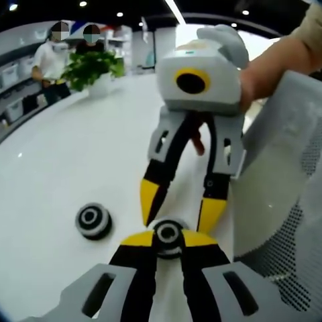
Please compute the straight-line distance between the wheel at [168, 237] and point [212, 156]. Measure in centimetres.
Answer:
Around 8.6 centimeters.
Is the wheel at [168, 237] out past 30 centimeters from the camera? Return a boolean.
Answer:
False
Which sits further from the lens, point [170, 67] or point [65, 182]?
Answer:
Point [65, 182].
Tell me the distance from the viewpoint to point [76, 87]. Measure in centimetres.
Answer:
Around 59.7 centimeters.
